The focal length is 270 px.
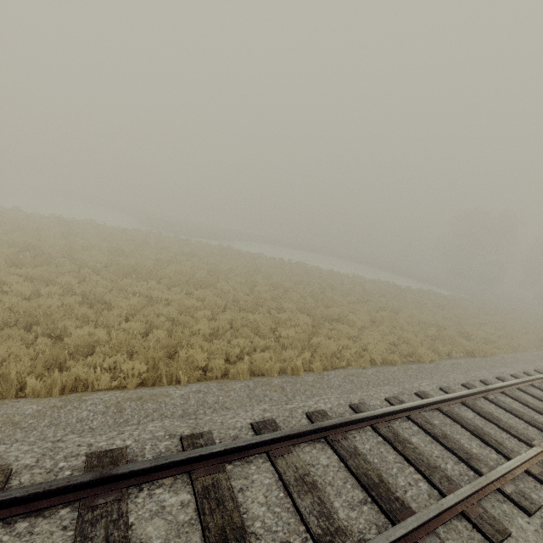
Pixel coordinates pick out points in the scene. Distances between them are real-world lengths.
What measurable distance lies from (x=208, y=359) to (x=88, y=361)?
8.27 feet

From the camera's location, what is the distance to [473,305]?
84.1ft

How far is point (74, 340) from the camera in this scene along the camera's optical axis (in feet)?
19.0

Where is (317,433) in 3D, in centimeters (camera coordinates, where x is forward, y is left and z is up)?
(432, -74, -258)

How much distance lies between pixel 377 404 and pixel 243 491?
11.6 feet

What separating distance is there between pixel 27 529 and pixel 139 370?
336 centimetres

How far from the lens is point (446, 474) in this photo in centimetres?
413

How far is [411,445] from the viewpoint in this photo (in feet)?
15.0

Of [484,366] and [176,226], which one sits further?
[176,226]

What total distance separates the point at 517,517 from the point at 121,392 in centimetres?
621

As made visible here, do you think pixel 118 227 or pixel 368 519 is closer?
pixel 368 519

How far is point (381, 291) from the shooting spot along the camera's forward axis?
21250 mm

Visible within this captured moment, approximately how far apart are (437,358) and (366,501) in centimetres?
764

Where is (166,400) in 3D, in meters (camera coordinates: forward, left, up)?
(4.61, 1.78, -2.19)

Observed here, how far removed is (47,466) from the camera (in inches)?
119

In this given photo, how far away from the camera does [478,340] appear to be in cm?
1425

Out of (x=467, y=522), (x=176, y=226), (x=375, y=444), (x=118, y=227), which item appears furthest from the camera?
(x=176, y=226)

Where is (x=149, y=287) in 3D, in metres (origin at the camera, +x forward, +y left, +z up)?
(11.05, 4.96, -0.64)

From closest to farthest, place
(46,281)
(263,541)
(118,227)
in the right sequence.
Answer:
(263,541)
(46,281)
(118,227)

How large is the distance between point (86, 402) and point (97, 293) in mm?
5102

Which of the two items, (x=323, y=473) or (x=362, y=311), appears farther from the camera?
(x=362, y=311)
